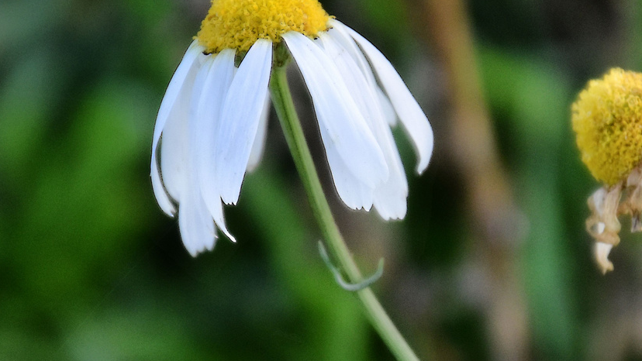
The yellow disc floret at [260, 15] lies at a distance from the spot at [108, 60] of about 8.3 centimetres.
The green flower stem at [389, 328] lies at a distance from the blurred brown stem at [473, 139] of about 9.5 centimetres.
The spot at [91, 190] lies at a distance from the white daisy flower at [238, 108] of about 9.8 centimetres.
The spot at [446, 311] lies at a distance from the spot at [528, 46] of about 4.3 centimetres.
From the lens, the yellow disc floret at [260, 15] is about 15.7 centimetres away.
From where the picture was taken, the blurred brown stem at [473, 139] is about 23.8 centimetres away.
